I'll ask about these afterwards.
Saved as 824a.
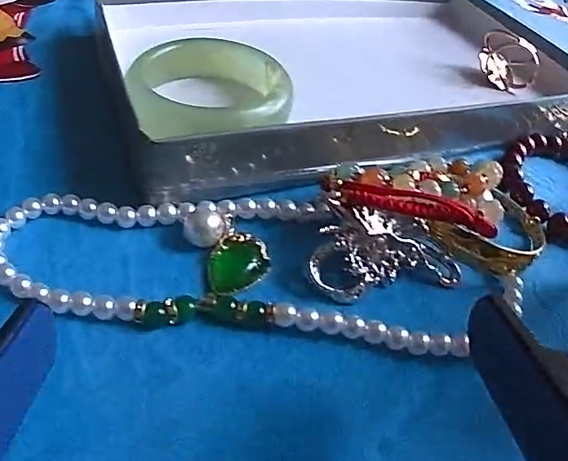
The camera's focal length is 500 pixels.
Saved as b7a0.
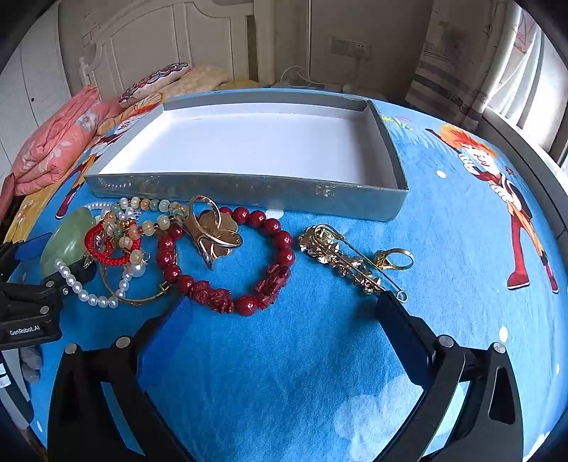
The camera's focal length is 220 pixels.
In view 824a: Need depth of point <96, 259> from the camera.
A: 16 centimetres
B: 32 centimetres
A
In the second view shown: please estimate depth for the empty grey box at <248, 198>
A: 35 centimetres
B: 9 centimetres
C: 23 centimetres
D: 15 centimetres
D
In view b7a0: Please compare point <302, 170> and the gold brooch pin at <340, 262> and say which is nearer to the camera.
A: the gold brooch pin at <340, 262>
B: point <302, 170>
A
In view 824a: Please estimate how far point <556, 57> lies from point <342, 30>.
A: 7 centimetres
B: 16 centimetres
B
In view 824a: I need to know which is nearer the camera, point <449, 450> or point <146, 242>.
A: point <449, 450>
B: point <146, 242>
A
